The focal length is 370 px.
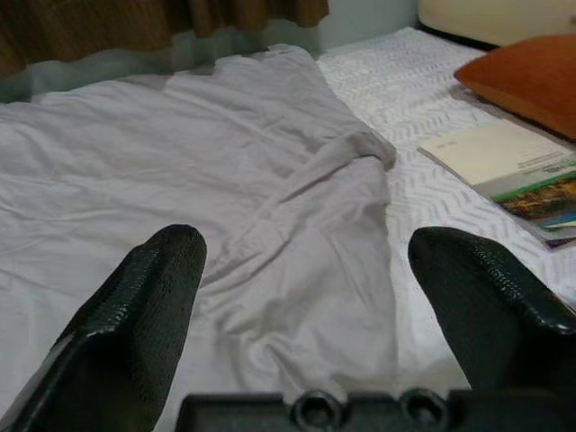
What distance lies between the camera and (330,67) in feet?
3.236

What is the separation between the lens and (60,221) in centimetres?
55.0

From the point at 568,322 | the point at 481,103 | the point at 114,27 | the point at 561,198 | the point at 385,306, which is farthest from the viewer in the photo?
the point at 114,27

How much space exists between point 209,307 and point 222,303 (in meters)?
0.013

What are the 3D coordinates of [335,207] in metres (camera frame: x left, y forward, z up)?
(-0.056, 0.428, 0.007)

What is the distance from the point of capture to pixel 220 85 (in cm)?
89.2

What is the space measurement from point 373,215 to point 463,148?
0.965 ft

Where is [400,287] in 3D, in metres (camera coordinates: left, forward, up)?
(-0.127, 0.407, -0.082)

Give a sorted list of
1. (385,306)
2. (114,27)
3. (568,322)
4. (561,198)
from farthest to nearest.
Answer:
(114,27) → (561,198) → (385,306) → (568,322)

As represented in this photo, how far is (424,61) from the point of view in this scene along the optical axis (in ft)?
3.063

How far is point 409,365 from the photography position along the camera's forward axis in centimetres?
35.3

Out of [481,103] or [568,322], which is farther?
[481,103]

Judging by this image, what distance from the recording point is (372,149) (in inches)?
20.57

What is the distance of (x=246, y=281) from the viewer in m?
0.362

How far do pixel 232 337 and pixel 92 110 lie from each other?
775 mm

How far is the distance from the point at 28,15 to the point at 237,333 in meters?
0.962

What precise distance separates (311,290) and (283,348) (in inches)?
2.39

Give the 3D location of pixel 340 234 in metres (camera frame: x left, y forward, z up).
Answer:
(-0.057, 0.388, -0.022)

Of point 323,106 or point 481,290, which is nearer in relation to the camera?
point 481,290

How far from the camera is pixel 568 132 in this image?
56.4 cm

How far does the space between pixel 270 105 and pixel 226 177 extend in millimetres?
243

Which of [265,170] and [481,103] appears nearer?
[265,170]

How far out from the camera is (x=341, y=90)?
0.862m
